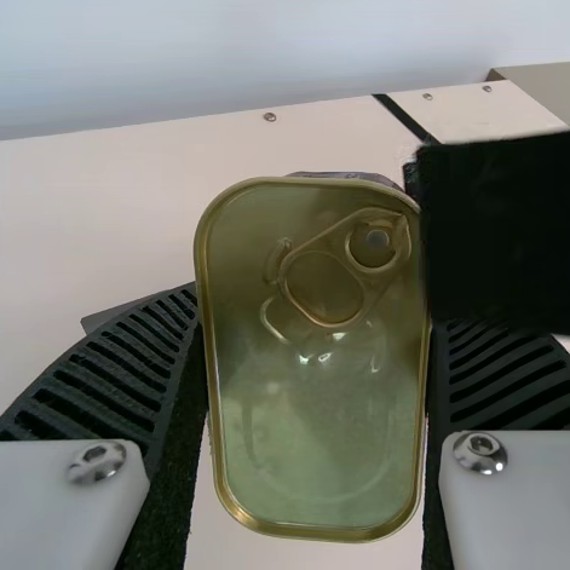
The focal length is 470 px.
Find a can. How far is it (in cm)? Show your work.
Pixel: (318, 461)
Endpoints: (301, 175), (333, 540)
Size in pixels = √((333 - 301)² + (540 - 175)²) = 366 px
True size ≈ 8.8 cm
Depth = focal length · true size / size in pixels = 470 · 8.8 / 366 = 11.3 cm
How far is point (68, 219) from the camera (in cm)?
36.5
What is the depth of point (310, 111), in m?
0.555
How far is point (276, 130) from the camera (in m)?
0.512
